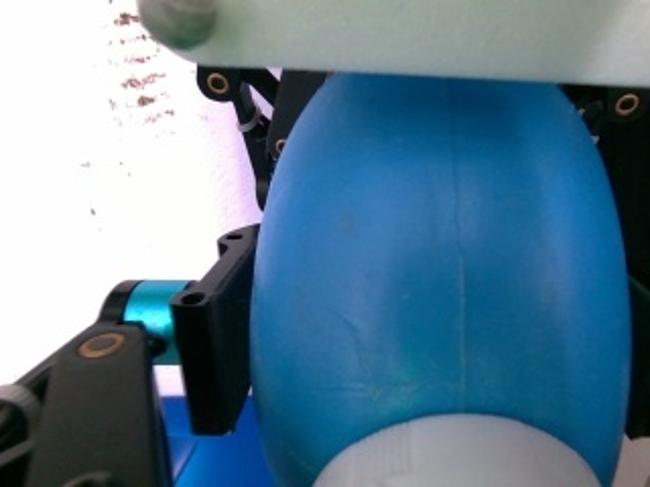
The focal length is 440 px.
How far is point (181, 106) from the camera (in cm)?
27.0
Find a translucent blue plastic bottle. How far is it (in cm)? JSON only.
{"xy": [441, 289], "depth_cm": 6.1}
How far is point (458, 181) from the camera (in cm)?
6.4
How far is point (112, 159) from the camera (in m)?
0.282
